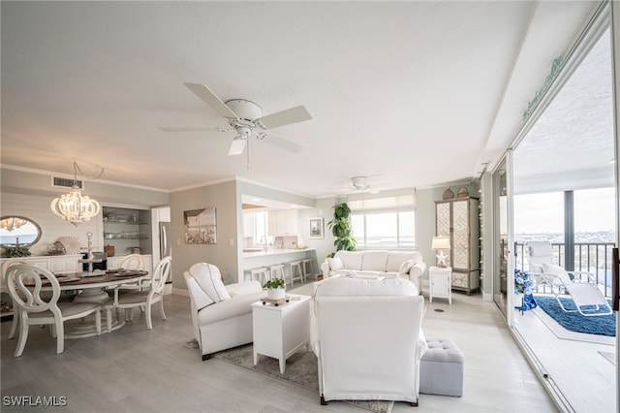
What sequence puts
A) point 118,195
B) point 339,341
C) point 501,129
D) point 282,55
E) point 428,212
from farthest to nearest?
point 428,212
point 118,195
point 501,129
point 339,341
point 282,55

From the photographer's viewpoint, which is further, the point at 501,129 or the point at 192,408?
the point at 501,129

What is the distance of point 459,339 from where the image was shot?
3318 millimetres

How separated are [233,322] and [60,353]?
6.89 ft

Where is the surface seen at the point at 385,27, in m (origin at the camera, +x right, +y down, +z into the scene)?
(0.43, -1.02, 1.47)

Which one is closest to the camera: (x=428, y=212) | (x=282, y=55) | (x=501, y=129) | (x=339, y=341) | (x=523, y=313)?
(x=282, y=55)

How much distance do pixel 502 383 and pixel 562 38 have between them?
274cm

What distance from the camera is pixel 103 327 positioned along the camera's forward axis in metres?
3.84

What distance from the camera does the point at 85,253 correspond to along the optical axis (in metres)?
5.09

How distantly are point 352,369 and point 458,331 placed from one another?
2353mm

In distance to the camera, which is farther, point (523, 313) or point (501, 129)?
point (523, 313)

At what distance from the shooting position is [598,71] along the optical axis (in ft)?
6.61

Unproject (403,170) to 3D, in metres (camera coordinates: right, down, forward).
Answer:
(1.83, -0.71, 5.07)

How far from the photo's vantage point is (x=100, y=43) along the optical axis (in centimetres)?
156

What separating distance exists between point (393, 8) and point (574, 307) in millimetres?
5702

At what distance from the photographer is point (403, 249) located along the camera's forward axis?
7184 millimetres

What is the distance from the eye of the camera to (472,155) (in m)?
4.13

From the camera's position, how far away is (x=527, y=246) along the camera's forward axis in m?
5.35

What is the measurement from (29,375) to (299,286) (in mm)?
5000

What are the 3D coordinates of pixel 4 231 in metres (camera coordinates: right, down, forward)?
(-5.57, 0.45, 4.71)

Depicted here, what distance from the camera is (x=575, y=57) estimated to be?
1626 millimetres

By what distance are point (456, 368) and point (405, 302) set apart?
0.84 m

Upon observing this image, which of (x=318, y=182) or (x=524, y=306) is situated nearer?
(x=524, y=306)
